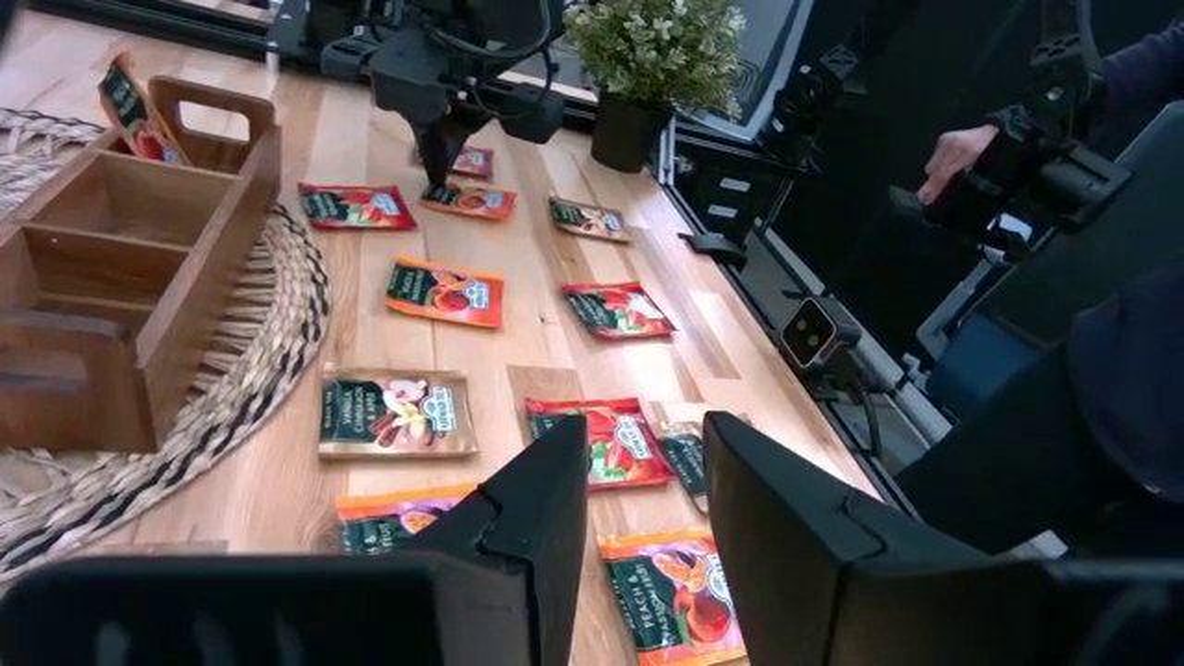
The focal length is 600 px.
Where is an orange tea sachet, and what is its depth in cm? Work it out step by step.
Location: (437, 293)
Edge pixels: (389, 281), (499, 303)
Span in pixels = sqrt((499 - 389)^2 + (303 - 281)^2) = 112 px
Real span: about 7.4 cm
Distance = focal length * real span / span in pixels = 600 * 7.4 / 112 = 39.6 cm
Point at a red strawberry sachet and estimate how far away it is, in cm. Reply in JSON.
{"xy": [626, 461], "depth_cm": 33.6}
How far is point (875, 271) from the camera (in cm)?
221.0
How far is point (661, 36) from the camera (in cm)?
55.5
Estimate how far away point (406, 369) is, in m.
0.34
